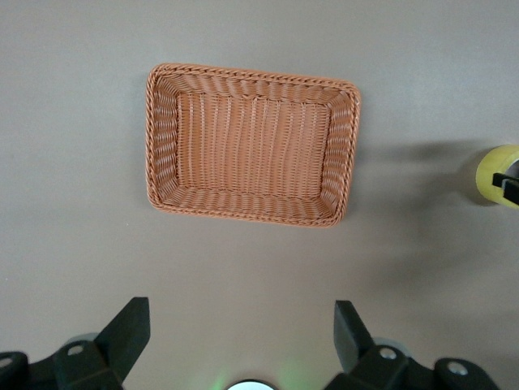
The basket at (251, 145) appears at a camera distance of 0.576 m.
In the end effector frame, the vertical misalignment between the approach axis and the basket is 0.122 m up.
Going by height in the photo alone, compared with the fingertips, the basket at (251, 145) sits higher.
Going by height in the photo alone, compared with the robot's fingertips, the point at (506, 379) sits lower.
